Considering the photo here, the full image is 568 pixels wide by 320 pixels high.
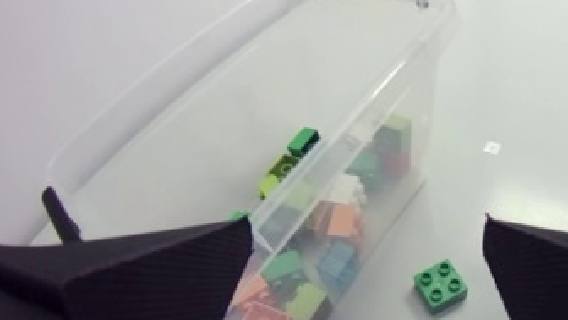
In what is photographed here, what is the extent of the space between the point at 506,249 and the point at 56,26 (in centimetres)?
54.2

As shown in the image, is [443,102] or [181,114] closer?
[181,114]

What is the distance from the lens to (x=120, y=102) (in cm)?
27.3

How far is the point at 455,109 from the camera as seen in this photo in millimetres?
404

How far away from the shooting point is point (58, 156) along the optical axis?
0.811 ft

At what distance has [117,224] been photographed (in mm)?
288

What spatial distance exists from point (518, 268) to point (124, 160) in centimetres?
27.6

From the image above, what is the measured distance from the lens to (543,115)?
1.158 ft

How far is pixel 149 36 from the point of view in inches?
21.23

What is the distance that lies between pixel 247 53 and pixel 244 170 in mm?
111

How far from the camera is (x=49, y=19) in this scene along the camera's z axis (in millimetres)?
418

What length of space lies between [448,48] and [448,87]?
0.290 ft

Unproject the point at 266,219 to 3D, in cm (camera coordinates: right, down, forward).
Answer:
(-0.8, 2.4, 15.8)

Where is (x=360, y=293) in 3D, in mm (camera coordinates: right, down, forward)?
(60, 112, 301)

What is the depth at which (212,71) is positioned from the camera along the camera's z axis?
0.32 metres

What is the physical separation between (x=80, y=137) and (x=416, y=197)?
29.5 centimetres

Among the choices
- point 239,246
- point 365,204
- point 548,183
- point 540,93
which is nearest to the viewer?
point 239,246

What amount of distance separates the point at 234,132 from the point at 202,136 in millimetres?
35

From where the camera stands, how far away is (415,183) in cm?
33.4

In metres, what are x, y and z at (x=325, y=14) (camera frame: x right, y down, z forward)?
(0.034, -0.130, 0.325)

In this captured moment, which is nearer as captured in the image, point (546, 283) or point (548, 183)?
point (546, 283)

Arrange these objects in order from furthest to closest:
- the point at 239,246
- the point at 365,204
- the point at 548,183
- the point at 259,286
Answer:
1. the point at 548,183
2. the point at 365,204
3. the point at 259,286
4. the point at 239,246

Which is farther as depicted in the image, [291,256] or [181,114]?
[181,114]
